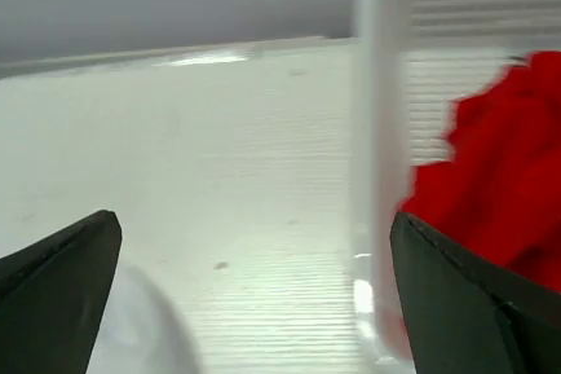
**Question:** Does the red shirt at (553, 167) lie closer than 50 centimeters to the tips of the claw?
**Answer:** yes

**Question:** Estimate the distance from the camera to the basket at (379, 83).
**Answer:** 38.4 centimeters

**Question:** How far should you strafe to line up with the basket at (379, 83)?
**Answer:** right 8.3 centimeters

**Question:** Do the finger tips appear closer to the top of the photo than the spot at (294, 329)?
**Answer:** yes

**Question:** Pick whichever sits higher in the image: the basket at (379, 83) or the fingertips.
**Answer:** the basket at (379, 83)

